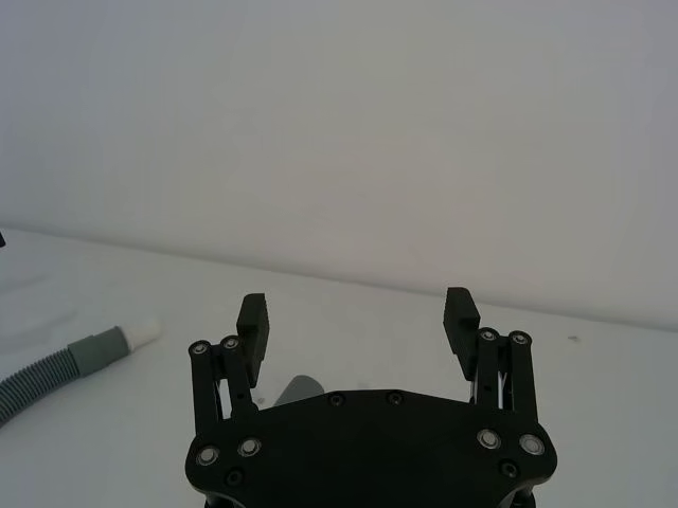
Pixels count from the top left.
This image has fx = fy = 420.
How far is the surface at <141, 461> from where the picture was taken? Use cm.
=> 30.2cm
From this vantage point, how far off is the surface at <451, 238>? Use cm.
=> 47.8cm
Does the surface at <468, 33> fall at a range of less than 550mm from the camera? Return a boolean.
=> true
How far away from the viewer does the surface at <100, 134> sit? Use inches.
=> 21.0in
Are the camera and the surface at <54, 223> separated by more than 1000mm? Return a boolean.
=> false
